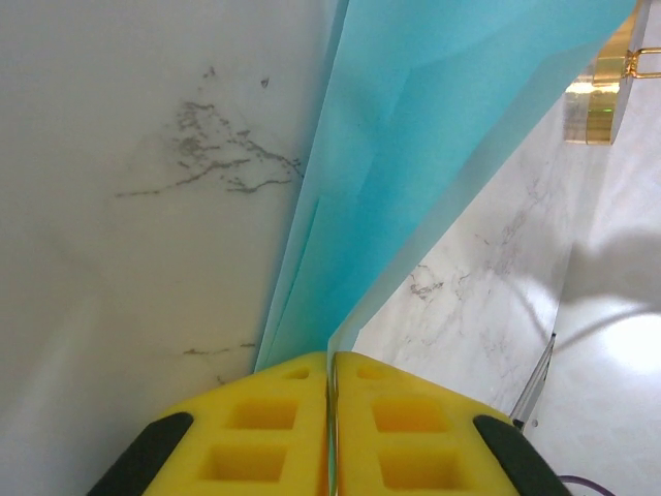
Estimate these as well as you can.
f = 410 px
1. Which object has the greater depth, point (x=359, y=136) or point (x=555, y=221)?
As for point (x=359, y=136) and point (x=555, y=221), the farther away is point (x=555, y=221).
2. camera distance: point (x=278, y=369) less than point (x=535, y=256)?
Yes
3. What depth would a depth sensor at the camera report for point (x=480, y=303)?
Relative to the camera, point (x=480, y=303) sits at a depth of 21.2 centimetres.
